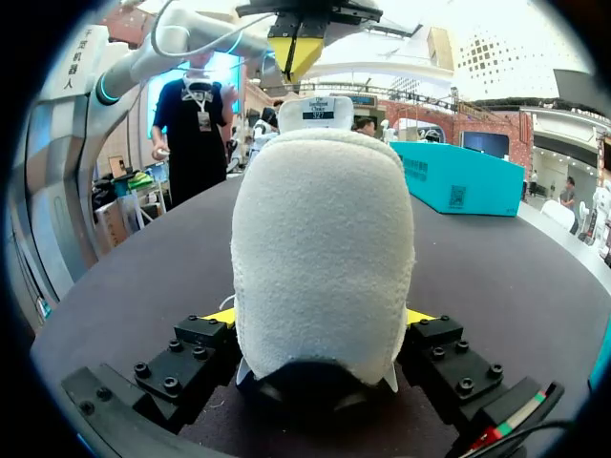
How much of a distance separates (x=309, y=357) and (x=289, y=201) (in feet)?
0.152

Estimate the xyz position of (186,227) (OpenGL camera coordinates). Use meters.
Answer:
(-0.246, 0.013, -0.313)

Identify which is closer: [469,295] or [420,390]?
[420,390]

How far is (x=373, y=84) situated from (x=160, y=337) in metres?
7.819

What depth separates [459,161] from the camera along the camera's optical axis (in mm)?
304

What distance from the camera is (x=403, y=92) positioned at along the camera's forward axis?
531.0 cm

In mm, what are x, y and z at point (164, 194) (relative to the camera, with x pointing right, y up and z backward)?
(-1832, 479, -1825)

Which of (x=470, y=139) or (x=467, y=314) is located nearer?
(x=467, y=314)

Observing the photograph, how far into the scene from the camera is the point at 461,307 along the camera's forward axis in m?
0.137

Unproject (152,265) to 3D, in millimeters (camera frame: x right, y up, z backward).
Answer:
(-225, -42, -199)

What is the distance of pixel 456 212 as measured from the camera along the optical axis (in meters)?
0.350

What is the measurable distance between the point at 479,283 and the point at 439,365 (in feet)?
0.560

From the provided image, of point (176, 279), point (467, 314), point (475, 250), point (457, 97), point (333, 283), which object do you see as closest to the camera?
point (333, 283)

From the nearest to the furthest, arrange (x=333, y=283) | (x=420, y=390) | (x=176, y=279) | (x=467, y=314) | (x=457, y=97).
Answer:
(x=333, y=283), (x=420, y=390), (x=467, y=314), (x=176, y=279), (x=457, y=97)

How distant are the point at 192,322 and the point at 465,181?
0.458 meters

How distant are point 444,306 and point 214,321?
17.2 cm

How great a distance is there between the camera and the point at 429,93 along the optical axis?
5.064 metres

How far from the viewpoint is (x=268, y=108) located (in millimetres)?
2694

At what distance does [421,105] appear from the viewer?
17.444ft

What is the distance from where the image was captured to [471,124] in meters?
4.629

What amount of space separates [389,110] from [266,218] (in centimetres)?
753.9

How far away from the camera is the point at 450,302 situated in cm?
14.5

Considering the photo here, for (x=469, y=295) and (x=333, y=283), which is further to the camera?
(x=469, y=295)
